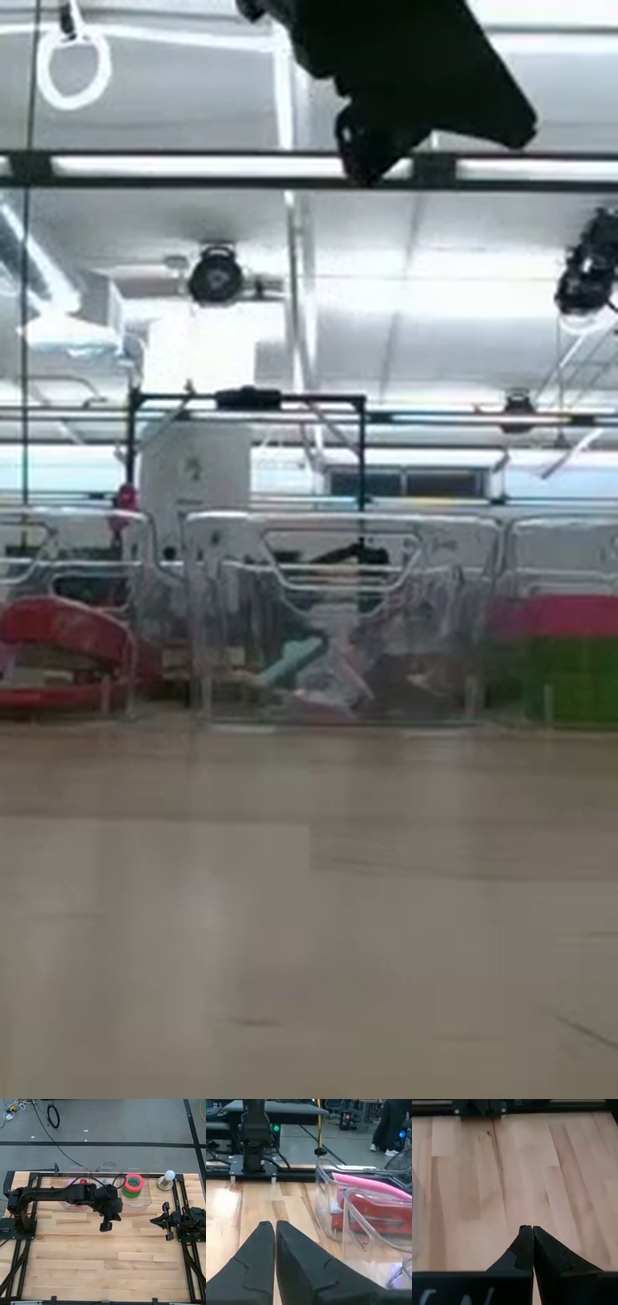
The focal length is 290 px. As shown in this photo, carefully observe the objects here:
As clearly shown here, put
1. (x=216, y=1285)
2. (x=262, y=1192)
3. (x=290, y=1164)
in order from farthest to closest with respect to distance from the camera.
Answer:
1. (x=290, y=1164)
2. (x=262, y=1192)
3. (x=216, y=1285)

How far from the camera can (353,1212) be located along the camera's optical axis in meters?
0.39

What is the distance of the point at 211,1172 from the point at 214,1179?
0.02 meters

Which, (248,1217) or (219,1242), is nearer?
(219,1242)

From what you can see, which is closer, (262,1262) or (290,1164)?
(262,1262)

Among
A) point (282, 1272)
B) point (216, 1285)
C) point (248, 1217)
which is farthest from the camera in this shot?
point (248, 1217)

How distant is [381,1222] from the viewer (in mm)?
512

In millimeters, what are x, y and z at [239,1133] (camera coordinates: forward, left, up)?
(710, 177, 175)

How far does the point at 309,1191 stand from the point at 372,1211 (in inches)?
9.43

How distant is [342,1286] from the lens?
6.5 centimetres

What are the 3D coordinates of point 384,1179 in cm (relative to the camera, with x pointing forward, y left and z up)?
(82.1, -19.5, 6.2)

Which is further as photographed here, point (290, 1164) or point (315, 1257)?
point (290, 1164)

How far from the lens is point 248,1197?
641mm

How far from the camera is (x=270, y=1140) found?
27.99 inches

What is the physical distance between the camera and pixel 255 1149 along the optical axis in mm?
731

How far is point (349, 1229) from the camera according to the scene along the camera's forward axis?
0.42 meters

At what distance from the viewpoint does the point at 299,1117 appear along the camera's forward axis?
1.23 metres

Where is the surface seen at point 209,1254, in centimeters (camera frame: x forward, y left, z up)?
(41.8, 15.0, -8.0)

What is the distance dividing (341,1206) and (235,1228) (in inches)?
7.31

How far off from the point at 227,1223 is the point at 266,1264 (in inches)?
18.29

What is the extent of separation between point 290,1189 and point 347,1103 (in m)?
5.02

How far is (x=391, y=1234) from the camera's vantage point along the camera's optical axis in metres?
0.53
